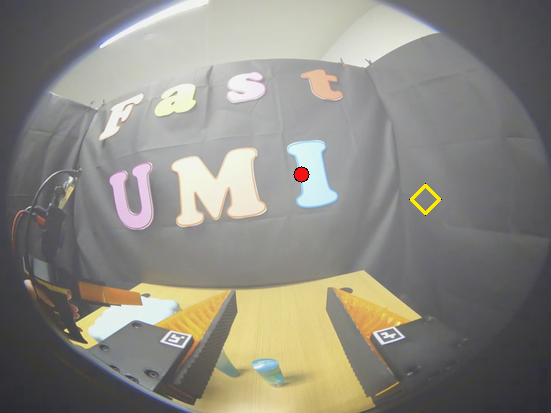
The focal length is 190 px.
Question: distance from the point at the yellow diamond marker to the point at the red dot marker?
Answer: 54.8 cm

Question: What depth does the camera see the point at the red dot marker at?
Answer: 70.2 cm

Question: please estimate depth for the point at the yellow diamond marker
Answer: 56.8 cm

